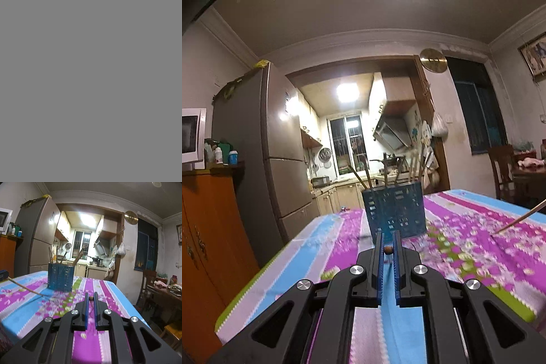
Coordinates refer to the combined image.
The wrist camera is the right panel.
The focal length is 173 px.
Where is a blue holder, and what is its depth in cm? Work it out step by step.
Location: (394, 212)
Endpoints: (366, 216), (424, 207)
Apparent size = sqrt((424 - 366)**2 + (216 - 207)**2) = 59 px
Real size ~ 14.4 cm
Depth = focal length * real size / apparent size = 173 * 14.4 / 59 = 42.2 cm
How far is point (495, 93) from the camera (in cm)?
183.8
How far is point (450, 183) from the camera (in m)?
1.685
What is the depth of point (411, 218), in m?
0.417
